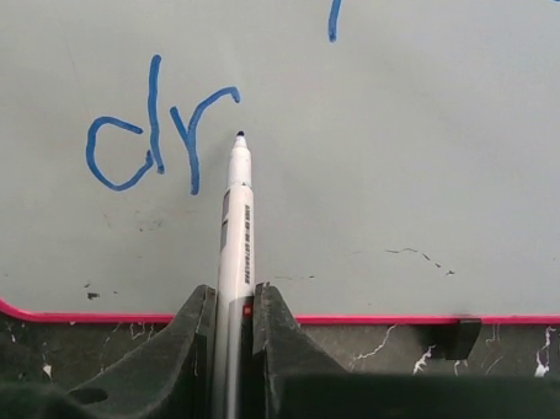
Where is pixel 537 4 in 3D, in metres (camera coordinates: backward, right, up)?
(-0.190, 0.089, 0.071)

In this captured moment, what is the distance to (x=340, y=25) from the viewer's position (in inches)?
7.40

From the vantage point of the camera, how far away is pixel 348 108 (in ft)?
0.687

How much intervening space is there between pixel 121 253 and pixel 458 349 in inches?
7.50

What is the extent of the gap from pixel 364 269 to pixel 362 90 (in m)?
0.099

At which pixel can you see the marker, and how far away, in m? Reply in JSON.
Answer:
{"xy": [234, 243], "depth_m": 0.151}

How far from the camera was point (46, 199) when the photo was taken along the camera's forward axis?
223 mm

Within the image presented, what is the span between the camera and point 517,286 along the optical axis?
286 mm

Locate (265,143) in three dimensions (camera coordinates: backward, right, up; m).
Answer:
(-0.216, -0.006, 0.027)

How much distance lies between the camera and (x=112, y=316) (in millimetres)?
273

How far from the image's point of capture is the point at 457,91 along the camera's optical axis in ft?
0.686

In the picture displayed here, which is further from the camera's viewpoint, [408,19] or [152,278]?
[152,278]

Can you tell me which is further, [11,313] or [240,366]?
[11,313]

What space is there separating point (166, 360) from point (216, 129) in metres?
0.133

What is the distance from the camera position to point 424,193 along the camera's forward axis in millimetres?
240

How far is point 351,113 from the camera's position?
21.1 cm

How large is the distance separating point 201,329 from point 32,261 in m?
0.168
